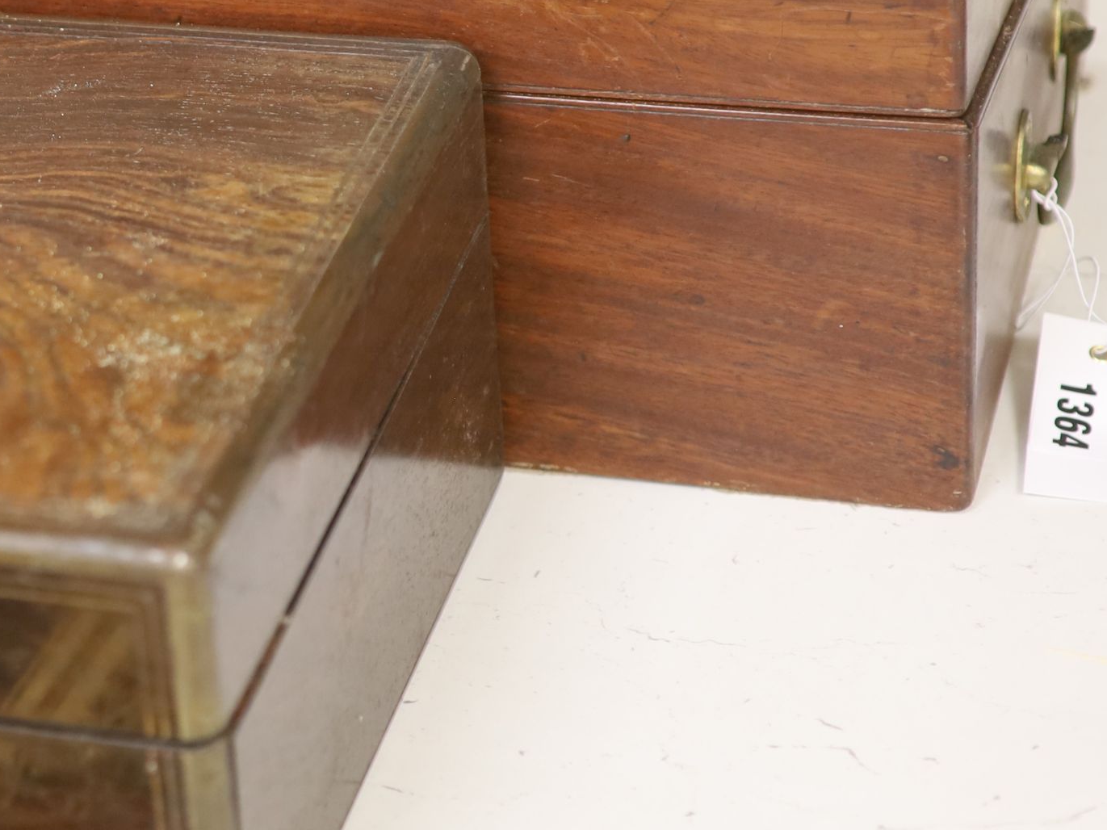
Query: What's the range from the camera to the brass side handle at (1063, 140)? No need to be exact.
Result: 98 centimeters
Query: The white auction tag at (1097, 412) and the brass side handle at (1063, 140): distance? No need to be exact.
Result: 6 centimeters
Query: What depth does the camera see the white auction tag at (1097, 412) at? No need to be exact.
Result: 97 centimeters
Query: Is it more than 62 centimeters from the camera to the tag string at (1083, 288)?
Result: yes
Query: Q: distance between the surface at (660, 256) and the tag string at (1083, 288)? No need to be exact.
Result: 14 centimeters
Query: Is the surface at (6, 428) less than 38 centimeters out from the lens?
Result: no
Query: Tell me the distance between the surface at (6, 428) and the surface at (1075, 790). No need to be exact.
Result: 24 centimeters
